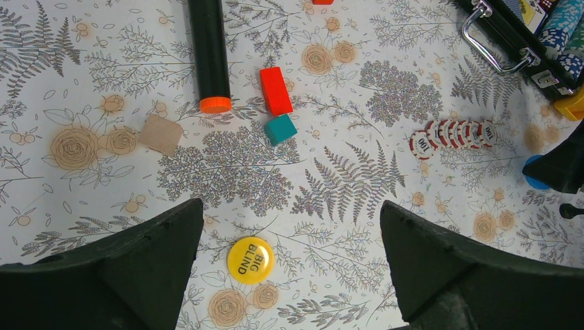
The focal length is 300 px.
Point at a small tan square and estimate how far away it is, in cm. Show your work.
Location: (161, 133)
Edges: (154, 149), (166, 119)
Size in the image = sqrt((166 - 154)^2 + (149 - 119)^2) = 32 px
Actual size: about 3.1 cm
Distance from the camera = focal length * actual size / size in the image = 300 * 3.1 / 32 = 29.1 cm
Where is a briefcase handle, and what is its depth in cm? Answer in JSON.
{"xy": [529, 55], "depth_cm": 42.5}
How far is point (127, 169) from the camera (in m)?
0.30
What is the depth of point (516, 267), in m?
0.07
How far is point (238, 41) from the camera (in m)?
0.34
